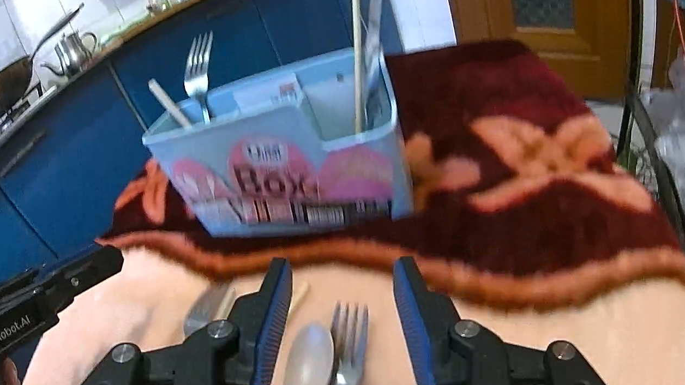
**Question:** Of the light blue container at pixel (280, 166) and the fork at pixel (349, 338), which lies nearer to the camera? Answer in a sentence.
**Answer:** Between the light blue container at pixel (280, 166) and the fork at pixel (349, 338), the one that comes first in depth is the fork.

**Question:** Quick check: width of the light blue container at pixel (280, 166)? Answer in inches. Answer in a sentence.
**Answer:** The real width of the light blue container at pixel (280, 166) is roughly 5.0 in.

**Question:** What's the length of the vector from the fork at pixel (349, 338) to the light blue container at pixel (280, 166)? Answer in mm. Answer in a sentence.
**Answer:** The real-world distance between the fork at pixel (349, 338) and the light blue container at pixel (280, 166) is approximately 116 mm.

